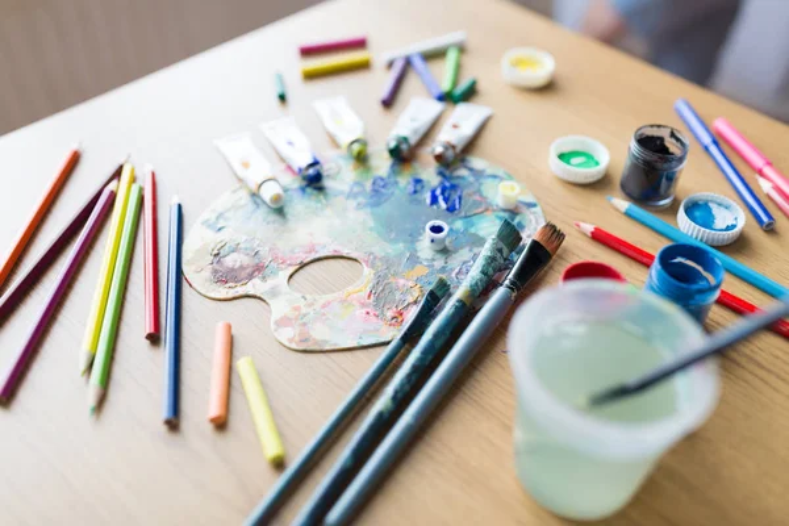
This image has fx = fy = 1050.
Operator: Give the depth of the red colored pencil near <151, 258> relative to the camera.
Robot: 71.7 cm
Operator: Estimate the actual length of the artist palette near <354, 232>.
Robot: 25.0 cm
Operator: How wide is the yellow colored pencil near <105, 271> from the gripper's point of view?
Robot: 0.7 cm
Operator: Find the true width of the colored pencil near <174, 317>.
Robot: 0.8 cm
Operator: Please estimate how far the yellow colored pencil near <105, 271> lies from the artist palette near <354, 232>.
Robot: 17.2 cm
